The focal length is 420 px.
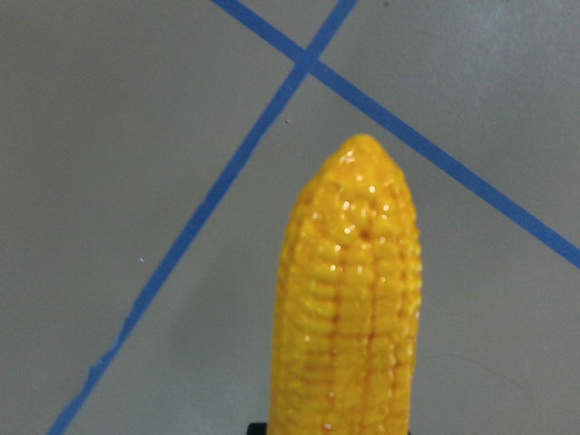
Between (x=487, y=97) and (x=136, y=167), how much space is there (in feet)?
0.746

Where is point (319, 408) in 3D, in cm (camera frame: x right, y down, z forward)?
(0.9, 5.9, 12.7)

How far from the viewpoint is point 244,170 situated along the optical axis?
0.892 ft

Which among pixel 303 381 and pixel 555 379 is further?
pixel 555 379

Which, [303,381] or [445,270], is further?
[445,270]

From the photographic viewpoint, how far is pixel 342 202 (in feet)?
0.440

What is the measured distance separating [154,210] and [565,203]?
0.264 m

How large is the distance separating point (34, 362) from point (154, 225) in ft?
0.432

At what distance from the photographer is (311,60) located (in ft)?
0.865

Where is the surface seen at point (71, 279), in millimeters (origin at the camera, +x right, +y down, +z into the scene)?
(-148, 43, 283)

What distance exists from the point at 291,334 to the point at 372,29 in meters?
0.207

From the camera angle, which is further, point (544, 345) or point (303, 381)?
point (544, 345)

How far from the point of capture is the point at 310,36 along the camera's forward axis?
0.263 meters

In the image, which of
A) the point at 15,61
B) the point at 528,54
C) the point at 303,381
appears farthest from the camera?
the point at 15,61

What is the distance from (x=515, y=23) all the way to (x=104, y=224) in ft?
0.950

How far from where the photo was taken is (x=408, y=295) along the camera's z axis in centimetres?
13.2

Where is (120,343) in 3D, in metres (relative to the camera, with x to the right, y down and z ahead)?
(-0.114, 0.087, 0.283)

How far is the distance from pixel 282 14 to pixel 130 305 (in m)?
0.215

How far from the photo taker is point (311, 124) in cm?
26.7

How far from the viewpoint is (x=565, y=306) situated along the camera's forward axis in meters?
0.270

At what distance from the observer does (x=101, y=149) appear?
0.892ft

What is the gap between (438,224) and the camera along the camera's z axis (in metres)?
0.271

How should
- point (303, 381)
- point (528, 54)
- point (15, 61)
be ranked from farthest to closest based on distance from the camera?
point (15, 61) > point (528, 54) > point (303, 381)
